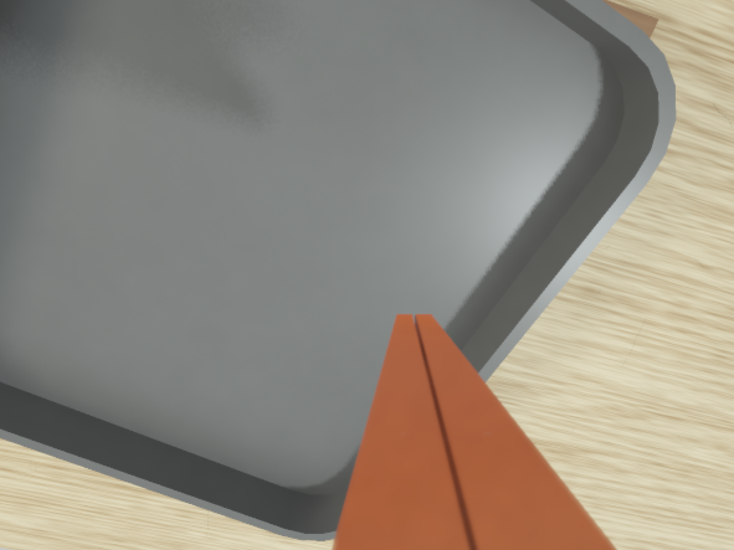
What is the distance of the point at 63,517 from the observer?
32.5cm

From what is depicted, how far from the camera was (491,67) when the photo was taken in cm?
20.1

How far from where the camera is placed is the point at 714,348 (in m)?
0.270

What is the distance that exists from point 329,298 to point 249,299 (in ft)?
0.139

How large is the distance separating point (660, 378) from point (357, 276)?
0.192m

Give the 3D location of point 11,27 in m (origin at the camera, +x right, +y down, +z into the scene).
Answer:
(-0.145, -0.101, 0.194)

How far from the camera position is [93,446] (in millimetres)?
267

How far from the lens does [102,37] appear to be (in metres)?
0.196

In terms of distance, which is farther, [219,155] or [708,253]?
[708,253]

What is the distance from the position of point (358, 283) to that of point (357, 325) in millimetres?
25

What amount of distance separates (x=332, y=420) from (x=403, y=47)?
0.205m

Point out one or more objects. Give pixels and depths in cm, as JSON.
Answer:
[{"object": "tray", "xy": [280, 205], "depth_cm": 22.7}]

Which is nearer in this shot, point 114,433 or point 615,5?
point 615,5

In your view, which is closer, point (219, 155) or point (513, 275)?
point (219, 155)

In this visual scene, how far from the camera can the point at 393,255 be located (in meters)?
0.238

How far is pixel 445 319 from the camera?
10.03 inches

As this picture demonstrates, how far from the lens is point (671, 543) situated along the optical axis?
0.342 m

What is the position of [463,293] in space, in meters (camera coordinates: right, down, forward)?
(0.051, 0.010, 0.248)
